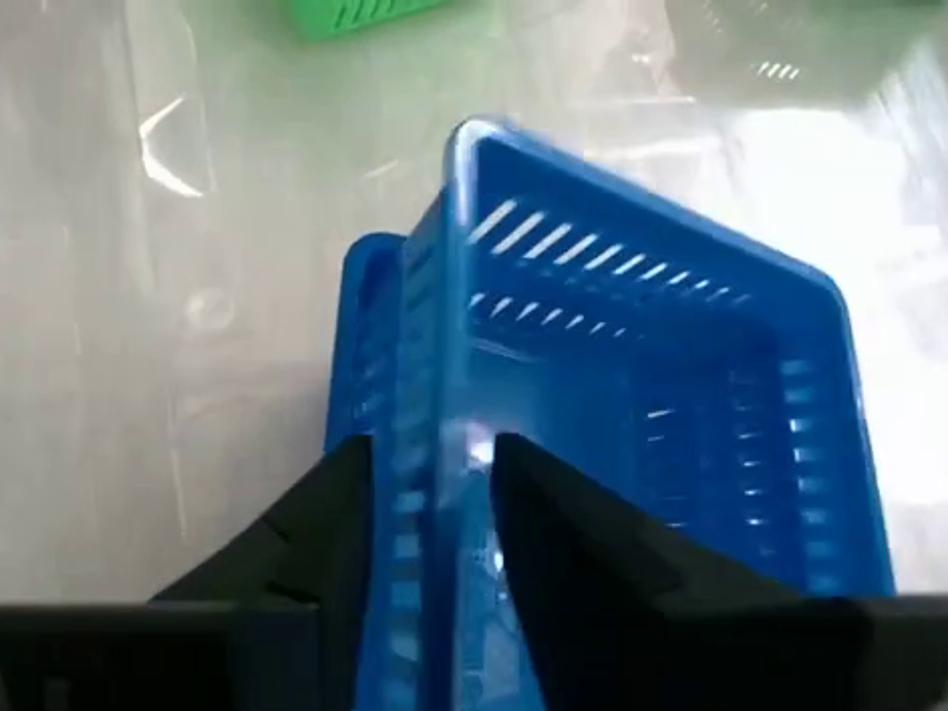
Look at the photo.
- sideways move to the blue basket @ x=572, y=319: right 3.7cm
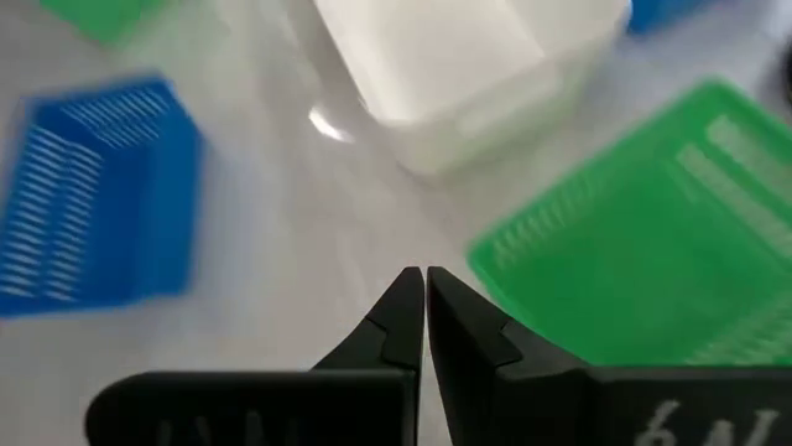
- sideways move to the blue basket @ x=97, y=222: left 23.7cm
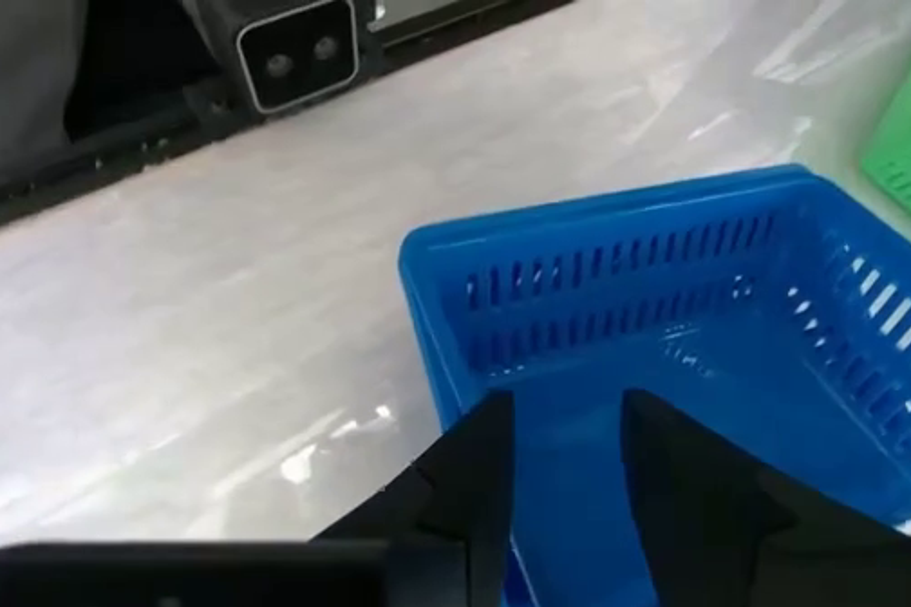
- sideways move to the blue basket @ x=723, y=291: right 6.0cm
